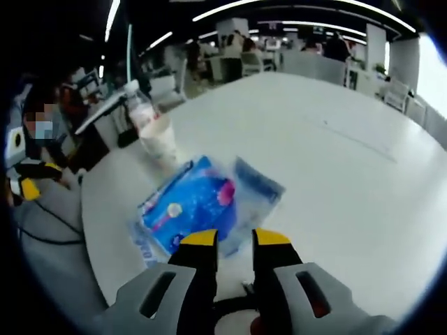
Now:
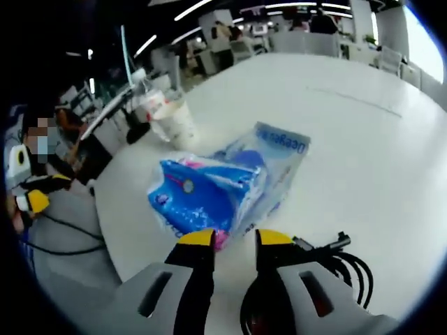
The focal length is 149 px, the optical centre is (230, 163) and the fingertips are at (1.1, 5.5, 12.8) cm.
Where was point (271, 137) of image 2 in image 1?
[247, 178]
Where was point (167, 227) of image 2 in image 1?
[138, 246]
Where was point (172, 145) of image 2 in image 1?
[155, 162]
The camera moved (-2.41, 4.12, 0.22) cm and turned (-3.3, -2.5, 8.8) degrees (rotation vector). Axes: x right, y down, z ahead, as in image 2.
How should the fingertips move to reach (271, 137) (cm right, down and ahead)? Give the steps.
In image 1: (247, 178)
Lens distortion: small
With the camera's turn undone = (247, 178) rotated by (3.3, 2.5, -8.8) degrees = (255, 166)
Disparity in y = 166 - 137 = 29 px
Pixels from centre = 166 - 163 = 3 px
Depth = (focal length · move down - pixels from centre · move ahead) / disparity = (149 · 4.12 - 3 · 0.22) / 29 = (613.88 - 0.66) / 29 = 613.22 / 29 = 21.1 cm
Right of the camera ≈ 6.0 cm
Down from the camera ≈ -3.8 cm
Offset = (right, down, depth) - fingertips = (6.0, -3.8, 21.1) - (1.1, 5.5, 12.8) = (4.9, -9.3, 8.3) cm
Is that point where the fingertips would close? no
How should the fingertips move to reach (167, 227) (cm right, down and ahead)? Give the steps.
In image 1: (138, 246)
Lens distortion: too large to triangulate
Estimated depth ≈ 15.2 cm
Right of the camera ≈ -7.4 cm
Down from the camera ≈ 7.6 cm
Offset = (right, down, depth) - fingertips = (-7.4, 7.6, 15.2) - (1.1, 5.5, 12.8) = (-8.5, 2.1, 2.4) cm
Is that point where the fingertips would close? no
